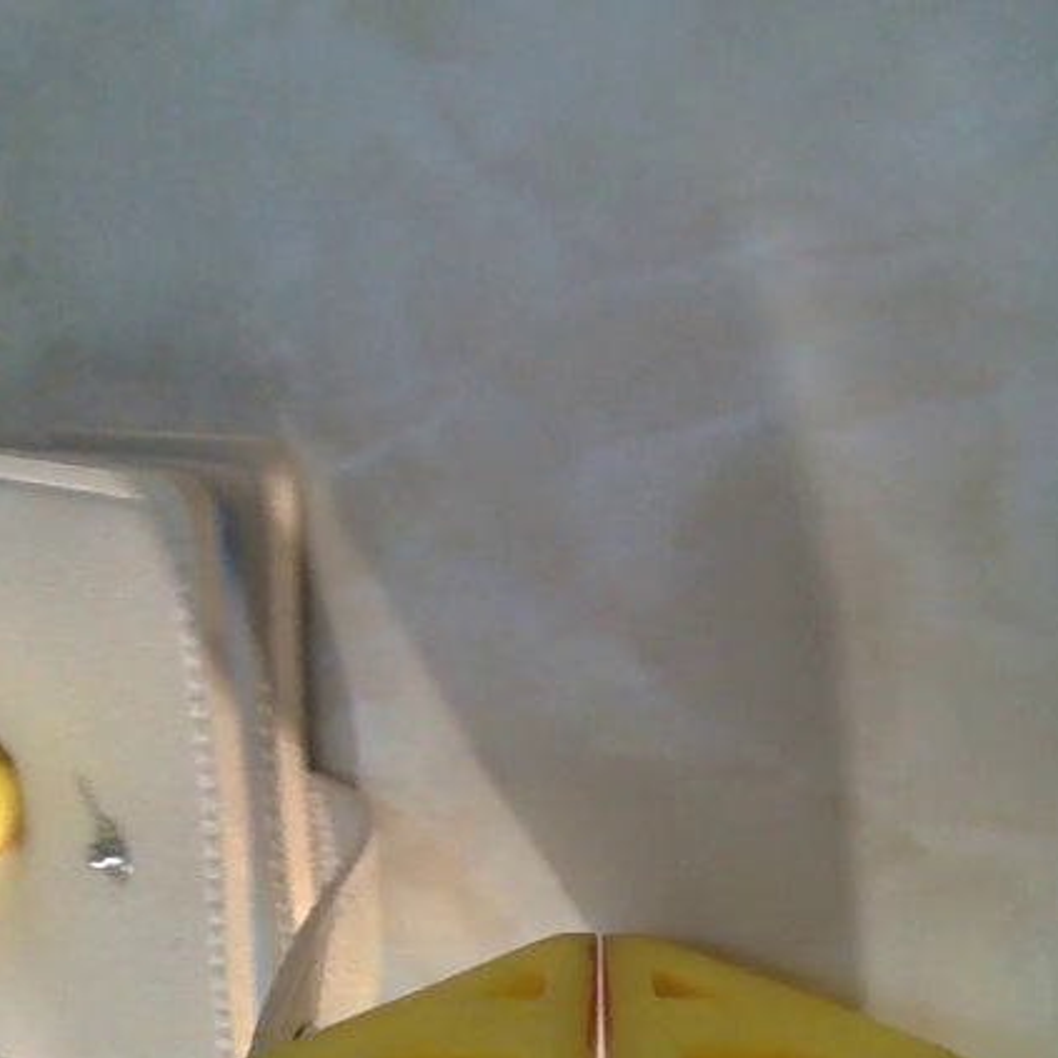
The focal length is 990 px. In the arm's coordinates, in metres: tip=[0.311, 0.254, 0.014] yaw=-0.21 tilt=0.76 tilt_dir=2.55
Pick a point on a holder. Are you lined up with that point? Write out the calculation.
Holder: at (83, 704)
Where the gripper would land if it went straight down: (625, 967)
Gap right in the image ≈ -0.072 m
Gap up in the image ≈ 0.018 m
Image right, in the arm's axes = (cos(yaw), sin(yaw)) = (cos(-0.21), sin(-0.21)) = (0.978, -0.208)
Image up, in the arm's axes = (-sin(yaw), cos(yaw)) = (0.208, 0.978)
Move = gap right · image right + gap up · image up = -0.072 · (0.978, -0.208) + 0.018 · (0.208, 0.978) = (-0.067, 0.033) m
New position = tip + move = (0.311, 0.254) + (-0.067, 0.033) = (0.244, 0.287) m
Distance to move = √((-0.067)² + 0.033²) = 0.075 m
Lined up (within 0.02 m)? 0.075 ≥ 0.02, so no
